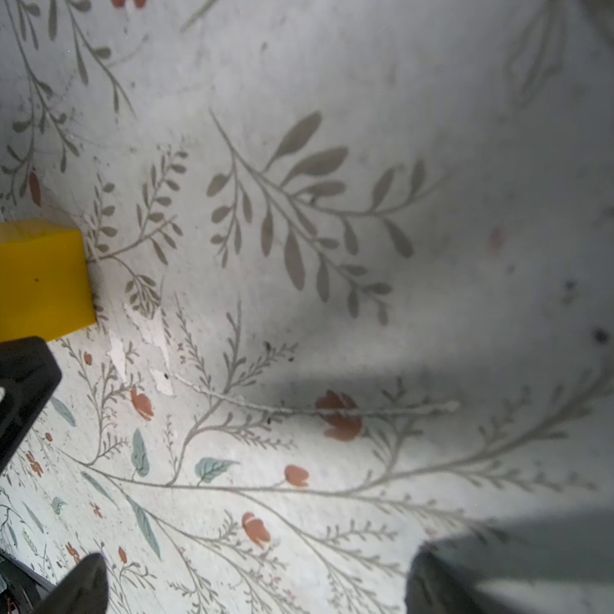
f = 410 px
The distance separating the yellow brick near <14, 278> from the fingertips is four inches.
